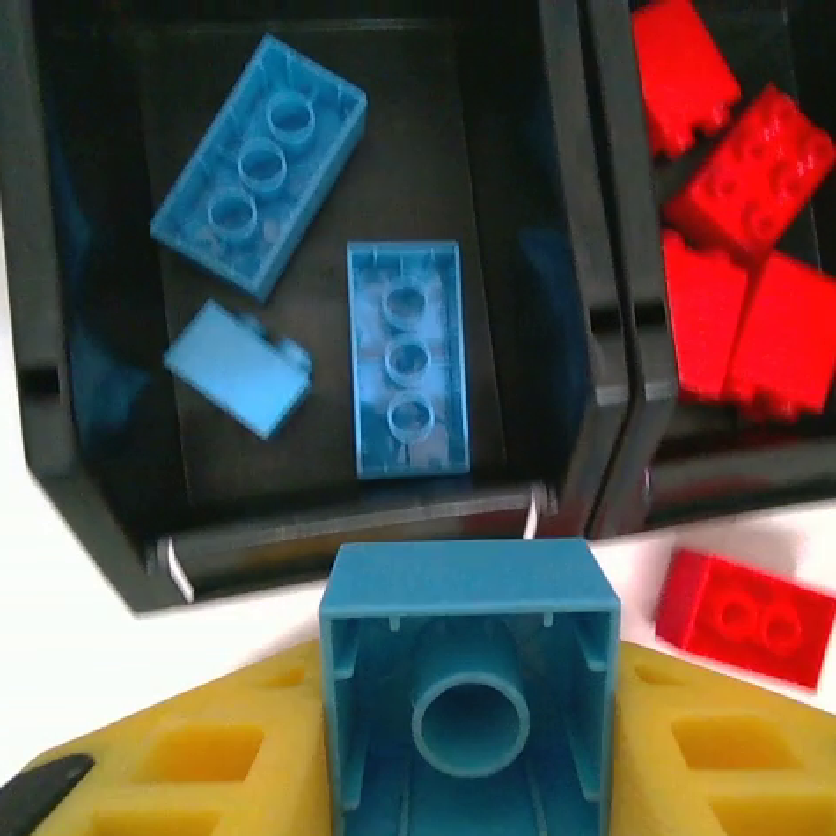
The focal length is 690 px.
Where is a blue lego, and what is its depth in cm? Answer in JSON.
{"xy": [469, 652], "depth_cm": 7.9}
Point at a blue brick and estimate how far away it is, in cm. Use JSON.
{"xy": [407, 286], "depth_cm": 19.5}
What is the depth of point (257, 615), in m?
0.209
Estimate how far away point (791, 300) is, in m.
0.204
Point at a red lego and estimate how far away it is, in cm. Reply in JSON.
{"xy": [734, 615], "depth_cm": 21.4}
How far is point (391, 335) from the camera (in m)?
0.198
